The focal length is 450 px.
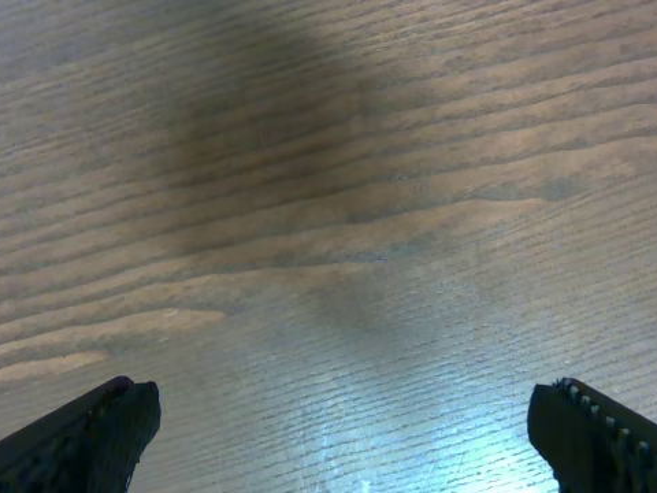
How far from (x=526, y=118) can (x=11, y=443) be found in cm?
21.9

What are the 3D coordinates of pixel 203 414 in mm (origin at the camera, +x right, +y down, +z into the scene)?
(-59, 80, 213)

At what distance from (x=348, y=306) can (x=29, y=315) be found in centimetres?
15.5

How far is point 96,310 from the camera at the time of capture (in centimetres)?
21.8

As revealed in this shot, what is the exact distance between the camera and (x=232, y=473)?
21.2cm

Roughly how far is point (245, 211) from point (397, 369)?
0.341ft

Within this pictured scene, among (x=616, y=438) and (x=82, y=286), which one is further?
(x=82, y=286)

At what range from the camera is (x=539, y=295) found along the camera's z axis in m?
0.20

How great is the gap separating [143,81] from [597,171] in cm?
22.4

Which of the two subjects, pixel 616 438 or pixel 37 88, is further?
pixel 37 88

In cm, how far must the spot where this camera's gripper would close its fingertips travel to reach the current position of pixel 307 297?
11.8

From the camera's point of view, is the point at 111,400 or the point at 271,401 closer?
the point at 111,400

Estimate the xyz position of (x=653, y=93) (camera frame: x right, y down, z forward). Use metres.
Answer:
(0.156, -0.073, 0.204)

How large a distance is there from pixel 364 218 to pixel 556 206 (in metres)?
0.09

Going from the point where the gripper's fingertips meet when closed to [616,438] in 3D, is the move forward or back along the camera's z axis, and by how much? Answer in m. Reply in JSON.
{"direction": "back", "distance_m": 0.022}

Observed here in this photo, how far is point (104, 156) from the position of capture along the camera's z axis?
0.724ft

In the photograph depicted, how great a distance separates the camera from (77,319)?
219 millimetres

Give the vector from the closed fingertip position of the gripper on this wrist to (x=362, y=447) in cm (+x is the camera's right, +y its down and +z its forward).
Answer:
(1.3, 6.1, 11.3)

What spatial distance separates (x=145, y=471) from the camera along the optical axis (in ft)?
0.70

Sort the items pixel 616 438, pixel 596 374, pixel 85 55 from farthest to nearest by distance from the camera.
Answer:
pixel 85 55, pixel 596 374, pixel 616 438

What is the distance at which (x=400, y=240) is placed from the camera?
21.0 cm

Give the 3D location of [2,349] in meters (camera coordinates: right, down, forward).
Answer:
(-0.159, 0.050, 0.221)

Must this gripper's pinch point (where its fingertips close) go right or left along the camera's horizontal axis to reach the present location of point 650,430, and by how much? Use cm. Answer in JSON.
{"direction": "right", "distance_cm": 4.9}

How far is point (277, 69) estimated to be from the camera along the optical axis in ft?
0.71

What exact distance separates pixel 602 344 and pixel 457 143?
11.7 centimetres

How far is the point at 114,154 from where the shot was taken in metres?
0.22

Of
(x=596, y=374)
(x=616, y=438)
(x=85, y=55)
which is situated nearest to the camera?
(x=616, y=438)
